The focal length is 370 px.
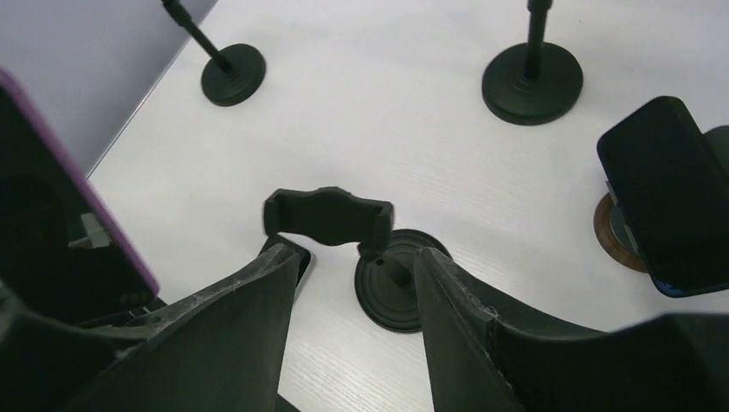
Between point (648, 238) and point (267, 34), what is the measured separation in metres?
0.588

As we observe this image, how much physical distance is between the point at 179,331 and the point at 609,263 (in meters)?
0.410

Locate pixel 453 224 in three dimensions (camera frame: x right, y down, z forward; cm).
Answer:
(10.0, 2.1, 42.0)

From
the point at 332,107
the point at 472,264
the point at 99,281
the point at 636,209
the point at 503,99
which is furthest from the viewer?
the point at 332,107

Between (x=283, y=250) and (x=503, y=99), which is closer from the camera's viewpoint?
(x=283, y=250)

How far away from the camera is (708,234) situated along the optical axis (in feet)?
0.863

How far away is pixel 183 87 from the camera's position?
62.3cm

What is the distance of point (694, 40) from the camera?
418 mm

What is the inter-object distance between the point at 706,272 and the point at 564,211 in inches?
5.46

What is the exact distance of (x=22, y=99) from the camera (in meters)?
0.163

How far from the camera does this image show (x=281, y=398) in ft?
1.337

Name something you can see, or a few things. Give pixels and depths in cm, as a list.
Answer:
- brown-based holder (605,232): 36.8 cm
- dark phone (667,194): 28.8 cm
- phone stand (387,289): 40.8 cm

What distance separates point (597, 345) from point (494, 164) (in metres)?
0.415

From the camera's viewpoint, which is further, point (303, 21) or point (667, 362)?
point (303, 21)

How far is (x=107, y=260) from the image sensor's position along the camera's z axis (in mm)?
206

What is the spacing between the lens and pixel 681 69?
41.1cm

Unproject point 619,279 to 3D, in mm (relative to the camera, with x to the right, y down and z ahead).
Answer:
(246, 71, 359)

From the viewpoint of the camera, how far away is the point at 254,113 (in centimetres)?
55.9
